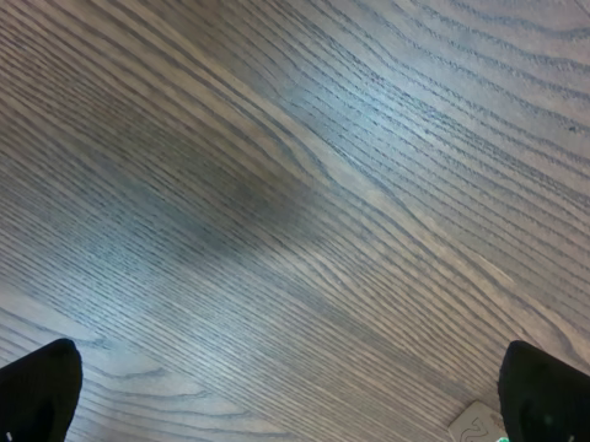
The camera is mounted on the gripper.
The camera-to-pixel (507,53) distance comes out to twenty centimetres.
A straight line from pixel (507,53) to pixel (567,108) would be five centimetres long.
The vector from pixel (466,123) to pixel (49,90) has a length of twenty centimetres.
